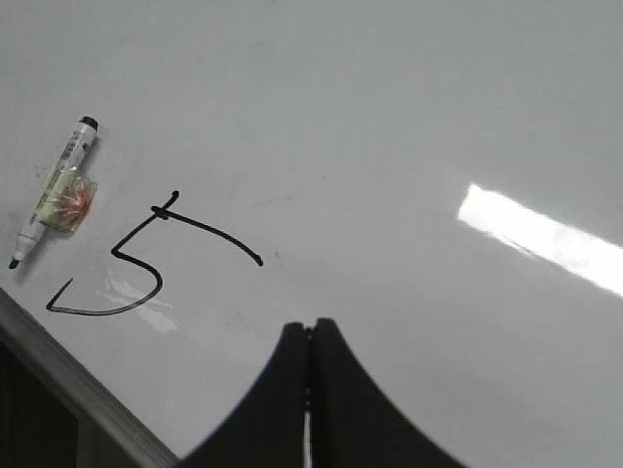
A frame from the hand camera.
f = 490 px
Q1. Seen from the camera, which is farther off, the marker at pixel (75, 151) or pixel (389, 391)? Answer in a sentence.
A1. Of the pair the marker at pixel (75, 151) and pixel (389, 391), the one farther out is the marker at pixel (75, 151).

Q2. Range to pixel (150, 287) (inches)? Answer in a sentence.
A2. Relative to the camera, pixel (150, 287) sits at a depth of 14 inches.

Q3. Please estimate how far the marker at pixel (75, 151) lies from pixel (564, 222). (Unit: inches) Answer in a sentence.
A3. The actual distance between the marker at pixel (75, 151) and pixel (564, 222) is close to 14 inches.

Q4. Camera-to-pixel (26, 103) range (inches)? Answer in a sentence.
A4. The z-distance from the camera to pixel (26, 103) is 18 inches.

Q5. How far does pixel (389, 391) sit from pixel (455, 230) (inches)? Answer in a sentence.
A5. In the real scene, pixel (455, 230) and pixel (389, 391) are separated by 4 inches, point to point.

